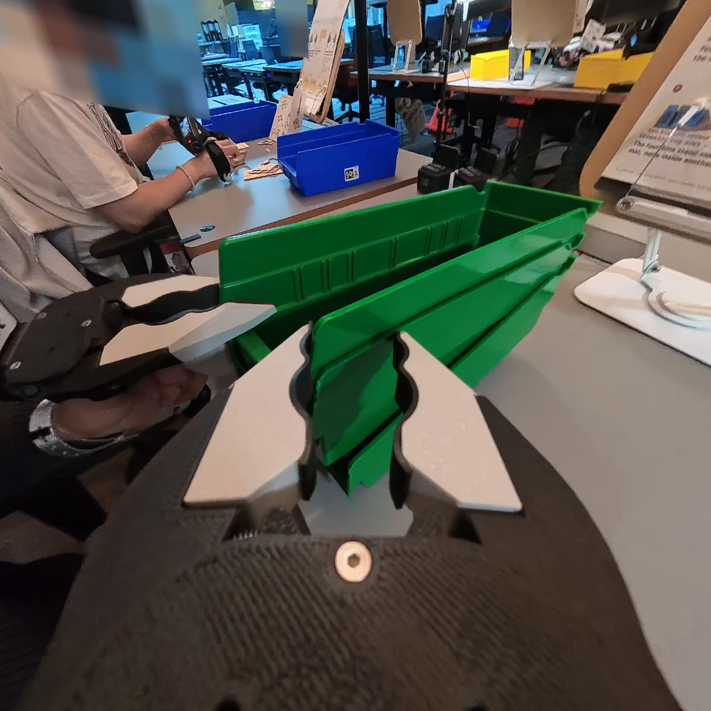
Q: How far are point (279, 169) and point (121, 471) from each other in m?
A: Approx. 1.199 m.
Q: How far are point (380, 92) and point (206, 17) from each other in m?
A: Approx. 4.319 m.
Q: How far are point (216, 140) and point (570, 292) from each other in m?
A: Approx. 0.994 m.
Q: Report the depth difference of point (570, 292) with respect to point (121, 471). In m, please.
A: Approx. -0.639 m.
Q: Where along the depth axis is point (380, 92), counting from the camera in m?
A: Approx. 2.451 m.
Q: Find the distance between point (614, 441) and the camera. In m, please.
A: Approx. 0.296 m.
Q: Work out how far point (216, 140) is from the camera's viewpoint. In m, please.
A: Approx. 0.869 m.
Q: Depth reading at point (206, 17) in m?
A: Approx. 4.490 m.
